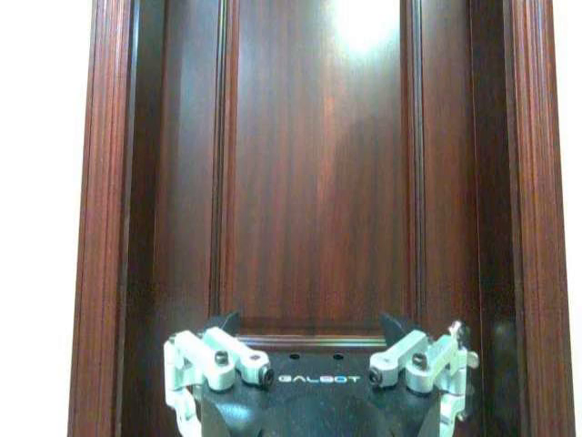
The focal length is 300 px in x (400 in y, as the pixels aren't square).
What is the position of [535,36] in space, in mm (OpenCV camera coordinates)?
(431, -250, 532)

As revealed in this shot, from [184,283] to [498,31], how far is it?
713 millimetres

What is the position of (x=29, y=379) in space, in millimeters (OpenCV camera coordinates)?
(-439, 194, 488)

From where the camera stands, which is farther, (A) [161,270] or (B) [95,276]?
(A) [161,270]

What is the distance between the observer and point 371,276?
1.969ft

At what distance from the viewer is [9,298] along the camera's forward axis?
50.0cm

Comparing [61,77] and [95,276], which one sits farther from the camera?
[61,77]

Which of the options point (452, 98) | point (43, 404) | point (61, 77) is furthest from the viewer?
point (452, 98)

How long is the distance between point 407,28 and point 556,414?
0.598 metres

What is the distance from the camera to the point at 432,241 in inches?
23.81

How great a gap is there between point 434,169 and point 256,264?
0.396m

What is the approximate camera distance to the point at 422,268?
0.601 m

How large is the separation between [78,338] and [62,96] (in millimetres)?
332

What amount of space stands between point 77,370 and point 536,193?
79.8 centimetres

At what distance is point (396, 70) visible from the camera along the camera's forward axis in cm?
63.9

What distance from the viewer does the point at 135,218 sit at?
1.744 ft

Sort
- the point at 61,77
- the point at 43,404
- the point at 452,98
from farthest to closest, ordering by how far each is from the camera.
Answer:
the point at 452,98, the point at 61,77, the point at 43,404

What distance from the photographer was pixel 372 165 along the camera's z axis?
2.035 feet

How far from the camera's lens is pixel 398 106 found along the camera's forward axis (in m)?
0.632

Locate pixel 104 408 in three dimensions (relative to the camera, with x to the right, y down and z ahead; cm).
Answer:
(-30.7, 22.4, 47.3)

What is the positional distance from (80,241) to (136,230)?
0.283 feet

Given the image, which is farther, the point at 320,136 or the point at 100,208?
the point at 320,136

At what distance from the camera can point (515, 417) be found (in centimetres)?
50.4
